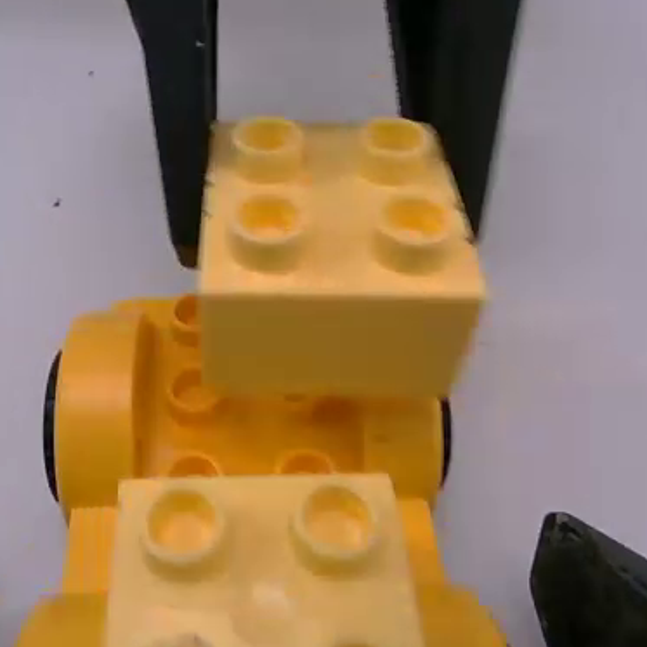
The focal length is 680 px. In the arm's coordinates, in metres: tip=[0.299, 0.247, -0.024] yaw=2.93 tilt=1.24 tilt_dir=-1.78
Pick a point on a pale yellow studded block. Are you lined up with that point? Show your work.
Pale yellow studded block: at (261, 590)
Where the gripper would land if it went straight down: (236, 557)
Error right in the image ~ 0.003 m
Error up in the image ~ -0.015 m
Image right, in the arm's axes = (cos(yaw), sin(yaw)) = (cos(2.93), sin(2.93)) = (-0.978, 0.210)
Image up, in the arm's axes = (-sin(yaw), cos(yaw)) = (-0.210, -0.978)
Move = error right * image right + error up * image up = 0.003 * (-0.978, 0.210) + (-0.015) * (-0.210, -0.978) = (0.000, 0.015) m
Goal = tip + move = (0.299, 0.247) + (0.000, 0.015) = (0.299, 0.262) m
Distance to move = sqrt(0.000**2 + 0.015**2) = 0.015 m
Lined up (within 0.02 m)? 0.015 < 0.02, so yes
